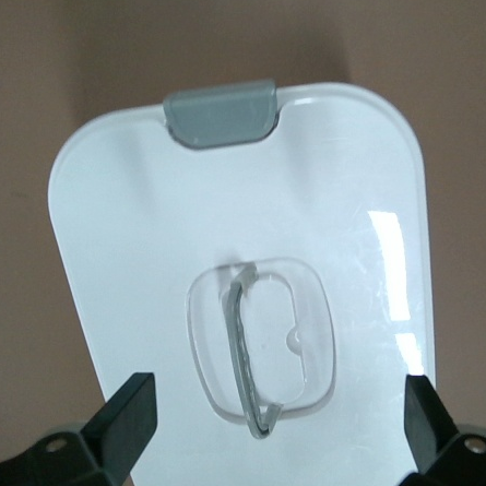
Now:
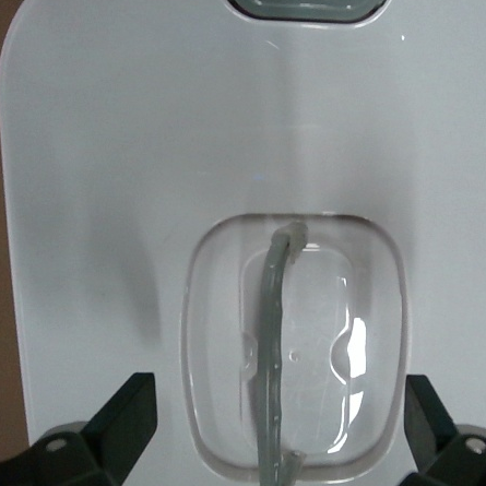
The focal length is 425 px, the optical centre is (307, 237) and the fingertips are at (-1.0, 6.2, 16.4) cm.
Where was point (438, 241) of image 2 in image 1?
[343, 264]
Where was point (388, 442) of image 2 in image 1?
[334, 390]
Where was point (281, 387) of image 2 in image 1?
[253, 368]
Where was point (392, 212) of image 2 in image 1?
[309, 251]
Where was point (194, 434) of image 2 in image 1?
[209, 398]
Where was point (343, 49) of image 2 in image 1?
[257, 157]
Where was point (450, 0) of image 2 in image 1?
[319, 114]
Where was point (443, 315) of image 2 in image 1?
[355, 308]
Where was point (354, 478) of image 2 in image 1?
[315, 414]
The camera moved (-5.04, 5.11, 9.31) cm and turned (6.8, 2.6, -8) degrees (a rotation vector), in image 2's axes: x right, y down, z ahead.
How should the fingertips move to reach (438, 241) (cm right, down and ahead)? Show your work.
In image 1: (343, 264)
Lens distortion: small
Corrected for the turn = (343, 264) rotated by (-6.8, -2.6, 8) degrees = (316, 318)
Shift in x = 316 - 438 = -122 px
Pixels from centre = 316 - 307 = 9 px
Depth = (focal length * move right - pixels from centre * move ahead) / shift = (425 * (-5.04) - 9 * 9.31) / (-122) = (-2142 - 83.79) / (-122) = -2225.79 / (-122) = 18.2 cm
Right of the camera = (x - centre x) * depth / focal length = (438 - 307) * 18.2 / 425 = 5.6 cm
Down from the camera = (y - centre y) * depth / focal length = (241 - 237) * 18.2 / 425 = 0.2 cm
From the fingertips = (right, down, depth) - fingertips = (5.6, 0.2, 18.2) - (-1.0, 6.2, 16.4) = (6.6, -6.0, 1.8) cm
Between the fingers? no
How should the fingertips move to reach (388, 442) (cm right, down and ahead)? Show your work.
In image 1: (334, 390)
Lens distortion: small
Corrected for the turn = (334, 390) rotated by (-6.8, -2.6, 8) degrees = (289, 451)
Shift in x = 289 - 388 = -99 px
Pixels from centre = 289 - 307 = -18 px
Depth = (focal length * move right - pixels from centre * move ahead) / shift = (425 * (-5.04) - (-18) * 9.31) / (-99) = (-2142 - (-167.58)) / (-99) = -1974.42 / (-99) = 19.9 cm
Right of the camera = (x - centre x) * depth / focal length = (388 - 307) * 19.9 / 425 = 3.8 cm
Down from the camera = (y - centre y) * depth / focal length = (442 - 237) * 19.9 / 425 = 9.6 cm
From the fingertips = (right, down, depth) - fingertips = (3.8, 9.6, 19.9) - (-1.0, 6.2, 16.4) = (4.8, 3.4, 3.5) cm
Between the fingers? no
